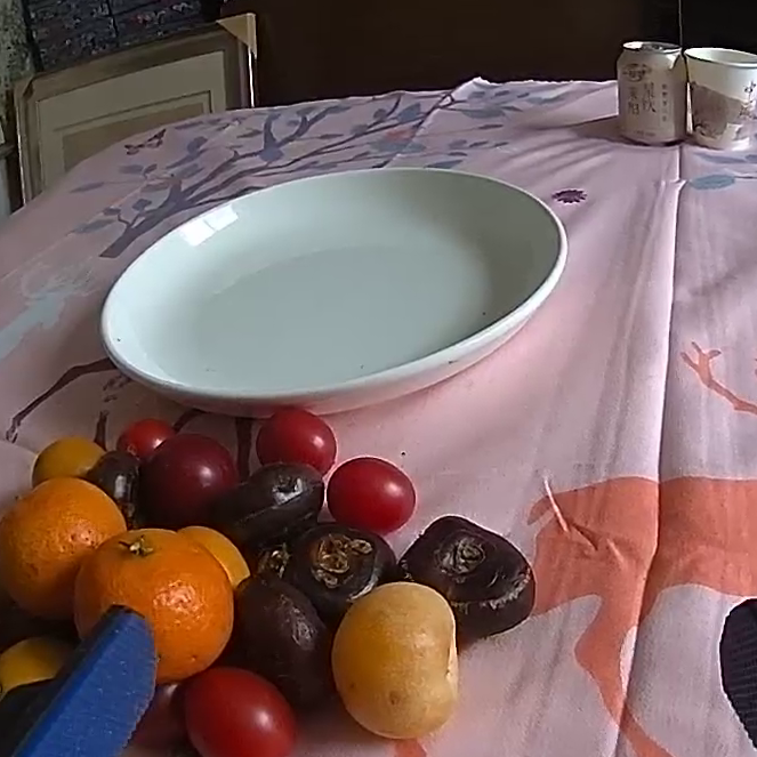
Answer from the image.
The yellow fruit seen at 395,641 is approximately 3 cm in width.
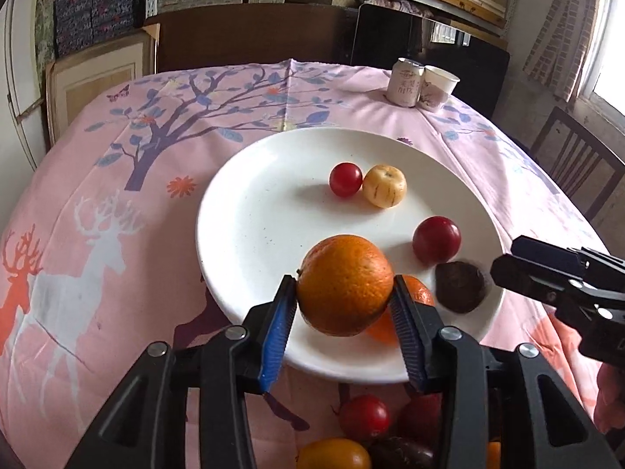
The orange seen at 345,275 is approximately 4 cm in width.
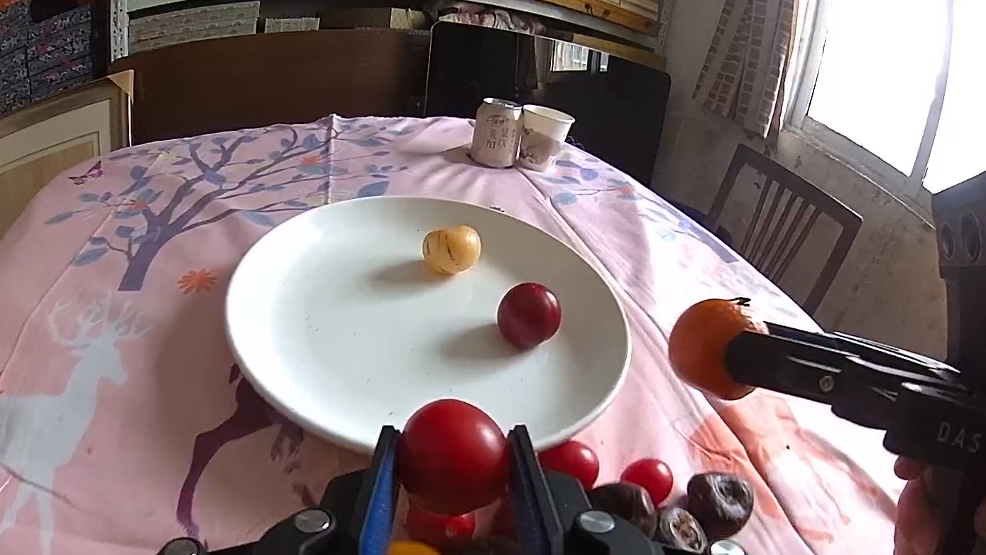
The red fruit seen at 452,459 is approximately 3 cm in width.
